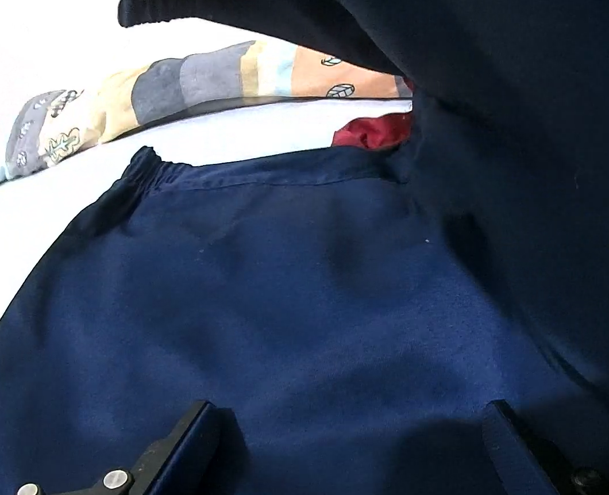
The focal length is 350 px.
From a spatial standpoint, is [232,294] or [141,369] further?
[232,294]

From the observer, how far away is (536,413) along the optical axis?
8.7 cm

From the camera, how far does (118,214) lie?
23.0 cm

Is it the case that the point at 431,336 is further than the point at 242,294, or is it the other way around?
the point at 242,294

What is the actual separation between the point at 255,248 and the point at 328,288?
0.158 ft

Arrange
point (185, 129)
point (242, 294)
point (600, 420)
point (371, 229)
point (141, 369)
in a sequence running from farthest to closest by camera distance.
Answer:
point (185, 129) > point (371, 229) > point (242, 294) > point (141, 369) > point (600, 420)

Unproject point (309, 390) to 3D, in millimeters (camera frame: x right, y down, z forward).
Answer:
(1, 46, 109)

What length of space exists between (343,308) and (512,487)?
8.7cm

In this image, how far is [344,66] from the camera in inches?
21.48

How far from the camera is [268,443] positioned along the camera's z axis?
98 millimetres

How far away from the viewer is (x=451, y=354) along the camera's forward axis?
0.110 metres

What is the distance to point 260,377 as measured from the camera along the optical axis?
0.382 feet

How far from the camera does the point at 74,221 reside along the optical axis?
0.686 ft

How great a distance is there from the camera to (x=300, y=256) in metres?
0.161

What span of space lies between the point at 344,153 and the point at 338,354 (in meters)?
0.180

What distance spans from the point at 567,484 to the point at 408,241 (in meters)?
0.123

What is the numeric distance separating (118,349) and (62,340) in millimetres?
40

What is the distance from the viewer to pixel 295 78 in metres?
0.572

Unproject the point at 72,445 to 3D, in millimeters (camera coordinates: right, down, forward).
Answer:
(-93, 69, 99)

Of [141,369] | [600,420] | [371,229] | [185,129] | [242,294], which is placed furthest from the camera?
[185,129]

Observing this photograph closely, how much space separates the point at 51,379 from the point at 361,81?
23.04 inches

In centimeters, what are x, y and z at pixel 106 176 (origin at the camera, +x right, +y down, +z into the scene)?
(-28.3, -11.1, 44.3)

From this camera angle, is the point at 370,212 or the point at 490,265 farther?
the point at 370,212
